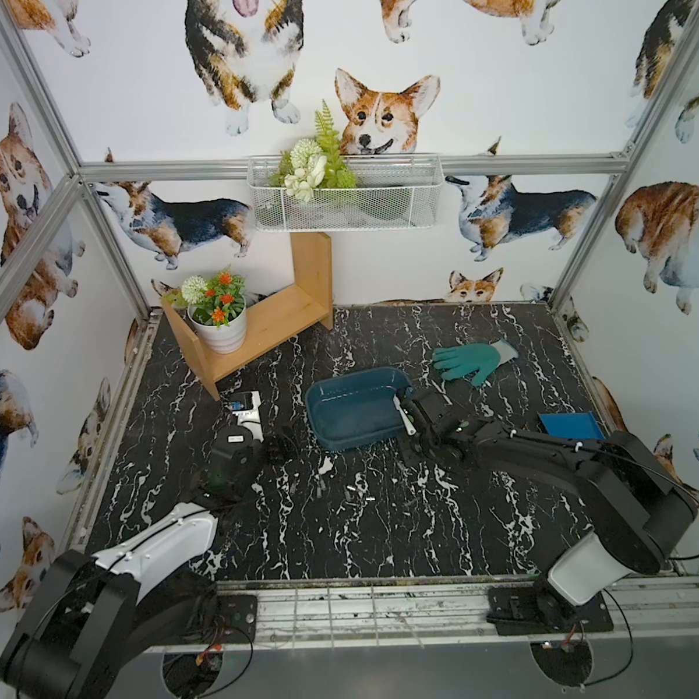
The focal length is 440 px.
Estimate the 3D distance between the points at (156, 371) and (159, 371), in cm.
0.6
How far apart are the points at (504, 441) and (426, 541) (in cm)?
34.2
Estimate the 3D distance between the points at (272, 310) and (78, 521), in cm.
64.8
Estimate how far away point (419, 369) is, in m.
1.106
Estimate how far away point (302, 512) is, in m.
0.877
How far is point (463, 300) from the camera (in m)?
1.282
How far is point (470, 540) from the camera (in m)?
0.839
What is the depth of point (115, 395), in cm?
111.9
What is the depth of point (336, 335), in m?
1.181
